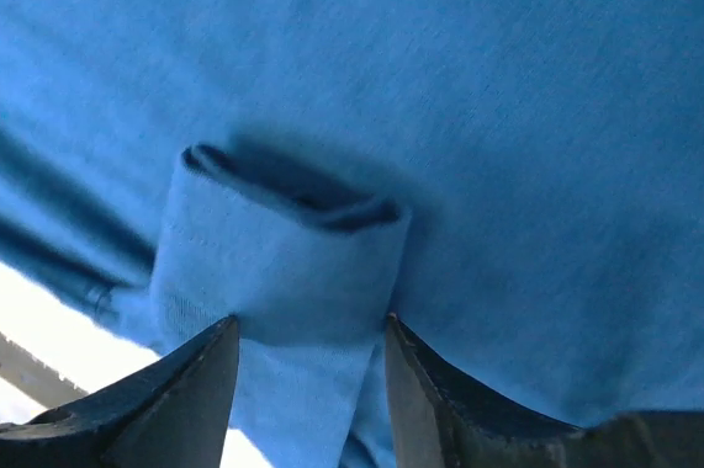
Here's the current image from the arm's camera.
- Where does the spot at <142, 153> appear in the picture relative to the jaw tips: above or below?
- Above
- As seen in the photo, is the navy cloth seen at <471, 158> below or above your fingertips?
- Above
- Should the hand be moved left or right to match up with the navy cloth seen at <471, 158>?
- Right
